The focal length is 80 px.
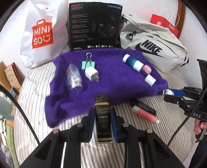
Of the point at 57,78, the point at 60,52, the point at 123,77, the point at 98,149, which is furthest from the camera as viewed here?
the point at 60,52

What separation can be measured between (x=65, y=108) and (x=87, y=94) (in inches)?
2.70

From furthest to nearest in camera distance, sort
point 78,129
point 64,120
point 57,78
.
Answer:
point 57,78
point 64,120
point 78,129

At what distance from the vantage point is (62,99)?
153mm

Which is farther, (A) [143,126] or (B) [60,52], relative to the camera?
(B) [60,52]

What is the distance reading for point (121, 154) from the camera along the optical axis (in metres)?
0.122

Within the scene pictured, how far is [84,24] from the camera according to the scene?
0.227m

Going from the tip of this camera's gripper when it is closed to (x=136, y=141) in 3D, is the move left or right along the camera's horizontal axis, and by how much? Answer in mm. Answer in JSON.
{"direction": "right", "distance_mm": 29}

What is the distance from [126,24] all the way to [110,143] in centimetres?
41.5

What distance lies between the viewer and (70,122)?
15.7 cm

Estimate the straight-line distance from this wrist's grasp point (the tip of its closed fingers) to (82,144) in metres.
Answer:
0.088

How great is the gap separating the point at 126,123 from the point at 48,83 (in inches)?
9.57

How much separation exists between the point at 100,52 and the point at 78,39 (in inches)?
4.73

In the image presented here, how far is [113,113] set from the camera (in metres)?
0.102

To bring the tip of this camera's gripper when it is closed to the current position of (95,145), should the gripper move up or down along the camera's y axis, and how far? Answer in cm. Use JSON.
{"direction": "down", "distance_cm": 7.9}

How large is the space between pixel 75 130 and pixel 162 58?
0.392 meters

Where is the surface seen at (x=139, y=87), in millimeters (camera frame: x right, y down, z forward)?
(111, -7, 224)

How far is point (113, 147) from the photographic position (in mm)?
132

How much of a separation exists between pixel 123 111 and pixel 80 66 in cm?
19.3

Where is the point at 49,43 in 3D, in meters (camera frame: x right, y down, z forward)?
(-0.182, -0.160, 0.193)

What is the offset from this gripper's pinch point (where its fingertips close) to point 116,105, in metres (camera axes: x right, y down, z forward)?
(0.034, 0.003, 0.058)

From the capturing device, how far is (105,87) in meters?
0.212

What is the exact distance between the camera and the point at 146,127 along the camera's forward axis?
0.158 metres

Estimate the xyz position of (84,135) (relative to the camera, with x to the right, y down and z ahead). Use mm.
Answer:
(-17, 44, 66)

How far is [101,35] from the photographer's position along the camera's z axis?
11.22 inches

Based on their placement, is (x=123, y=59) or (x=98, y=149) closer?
(x=98, y=149)

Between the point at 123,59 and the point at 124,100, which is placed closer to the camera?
the point at 124,100
